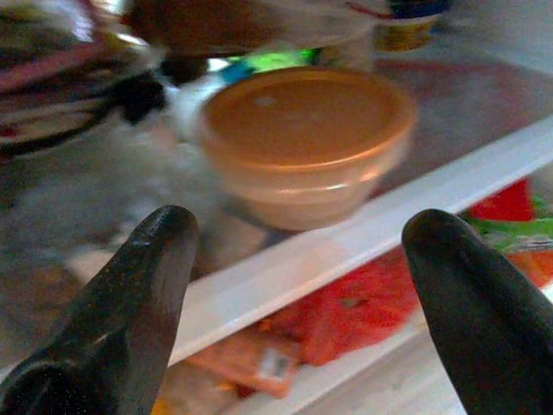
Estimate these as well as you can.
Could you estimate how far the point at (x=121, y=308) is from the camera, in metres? 0.06m.
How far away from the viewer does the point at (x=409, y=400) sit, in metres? 0.62m.
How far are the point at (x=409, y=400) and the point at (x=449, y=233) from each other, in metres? 0.66m.
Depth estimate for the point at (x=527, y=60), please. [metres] 0.40m.
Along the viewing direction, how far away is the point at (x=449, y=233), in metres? 0.09m.
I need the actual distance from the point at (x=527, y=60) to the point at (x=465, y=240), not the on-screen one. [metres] 0.44m.
